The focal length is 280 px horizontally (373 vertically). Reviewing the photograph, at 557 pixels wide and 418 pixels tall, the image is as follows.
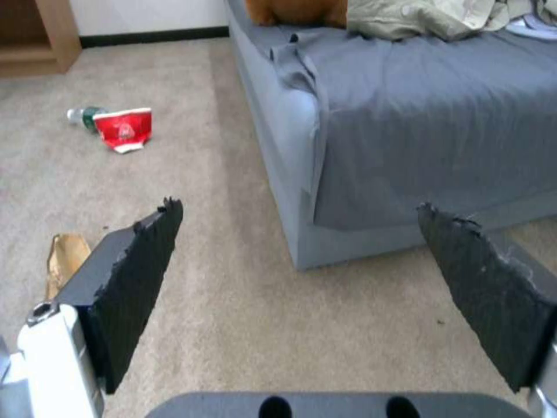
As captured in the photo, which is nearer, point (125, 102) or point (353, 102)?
point (353, 102)

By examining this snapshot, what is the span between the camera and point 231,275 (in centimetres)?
62.2

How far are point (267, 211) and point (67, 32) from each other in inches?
55.21

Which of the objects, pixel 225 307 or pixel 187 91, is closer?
pixel 225 307

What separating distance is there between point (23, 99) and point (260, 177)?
1.06m

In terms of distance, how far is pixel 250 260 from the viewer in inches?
25.54

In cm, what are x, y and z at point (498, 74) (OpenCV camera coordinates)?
(39.0, -18.3, 50.4)

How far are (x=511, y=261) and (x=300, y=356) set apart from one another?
0.47m

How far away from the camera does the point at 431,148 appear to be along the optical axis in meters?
0.46

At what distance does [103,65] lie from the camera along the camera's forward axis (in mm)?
1416

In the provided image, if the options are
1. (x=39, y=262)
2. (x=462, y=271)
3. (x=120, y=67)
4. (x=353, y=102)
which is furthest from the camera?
(x=120, y=67)

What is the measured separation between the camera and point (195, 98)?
1188mm

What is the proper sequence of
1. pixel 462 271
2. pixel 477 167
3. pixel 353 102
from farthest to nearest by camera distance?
pixel 477 167
pixel 353 102
pixel 462 271

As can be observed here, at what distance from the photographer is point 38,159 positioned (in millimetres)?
880

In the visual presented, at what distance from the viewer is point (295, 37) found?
0.53 m

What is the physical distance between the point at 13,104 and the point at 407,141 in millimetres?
1438

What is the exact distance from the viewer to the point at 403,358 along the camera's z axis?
0.52 metres

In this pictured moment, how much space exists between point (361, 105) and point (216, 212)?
0.46 metres

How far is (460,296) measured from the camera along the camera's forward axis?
0.10m

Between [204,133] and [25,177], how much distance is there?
0.53 metres

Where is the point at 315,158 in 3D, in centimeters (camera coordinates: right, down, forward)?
(5.3, -5.7, 42.0)

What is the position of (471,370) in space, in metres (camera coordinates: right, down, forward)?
(0.341, 0.213, 0.503)

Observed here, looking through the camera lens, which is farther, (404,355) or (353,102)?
(404,355)
